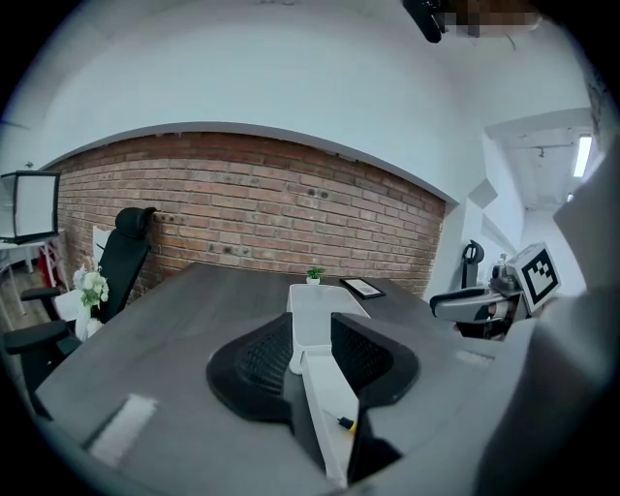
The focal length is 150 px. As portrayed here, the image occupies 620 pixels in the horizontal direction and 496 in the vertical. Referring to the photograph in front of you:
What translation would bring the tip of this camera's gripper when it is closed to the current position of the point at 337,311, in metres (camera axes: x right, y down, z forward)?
(0.055, 0.121, 0.246)

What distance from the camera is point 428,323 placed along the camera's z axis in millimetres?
444

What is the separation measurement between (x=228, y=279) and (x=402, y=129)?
1176 millimetres

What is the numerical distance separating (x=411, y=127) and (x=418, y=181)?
0.334m

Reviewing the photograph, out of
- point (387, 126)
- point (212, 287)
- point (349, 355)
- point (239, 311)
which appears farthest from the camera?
point (387, 126)

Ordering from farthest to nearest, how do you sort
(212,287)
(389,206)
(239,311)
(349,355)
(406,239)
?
(406,239) > (389,206) > (212,287) > (239,311) > (349,355)

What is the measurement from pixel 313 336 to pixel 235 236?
2.012 feet

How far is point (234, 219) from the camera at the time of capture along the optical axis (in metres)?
0.664

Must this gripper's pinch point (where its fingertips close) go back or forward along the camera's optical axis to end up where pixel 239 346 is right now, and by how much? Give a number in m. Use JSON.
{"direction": "back", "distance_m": 0.059}

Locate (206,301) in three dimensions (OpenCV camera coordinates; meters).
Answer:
(-0.342, 0.185, 0.391)

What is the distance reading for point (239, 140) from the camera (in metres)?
0.590

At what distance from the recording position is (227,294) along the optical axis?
458mm

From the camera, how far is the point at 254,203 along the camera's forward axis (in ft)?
2.202

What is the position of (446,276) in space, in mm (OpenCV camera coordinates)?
(1062, 260, 916)

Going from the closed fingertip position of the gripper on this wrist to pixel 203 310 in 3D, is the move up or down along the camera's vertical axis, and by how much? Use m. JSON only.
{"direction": "down", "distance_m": 0.142}

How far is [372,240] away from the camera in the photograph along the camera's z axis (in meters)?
0.854

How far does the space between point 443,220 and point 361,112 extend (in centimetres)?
105.9

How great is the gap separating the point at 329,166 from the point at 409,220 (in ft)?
2.134

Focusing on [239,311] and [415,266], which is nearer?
[239,311]

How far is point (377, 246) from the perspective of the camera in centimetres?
86.9

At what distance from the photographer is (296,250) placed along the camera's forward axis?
0.761m

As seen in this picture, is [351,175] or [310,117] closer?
[310,117]

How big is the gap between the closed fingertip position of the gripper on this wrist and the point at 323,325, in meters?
0.226

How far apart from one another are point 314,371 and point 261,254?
594mm

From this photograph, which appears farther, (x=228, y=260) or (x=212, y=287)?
(x=228, y=260)

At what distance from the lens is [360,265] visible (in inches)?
34.14

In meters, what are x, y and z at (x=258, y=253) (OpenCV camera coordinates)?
(-0.282, 0.047, 0.719)
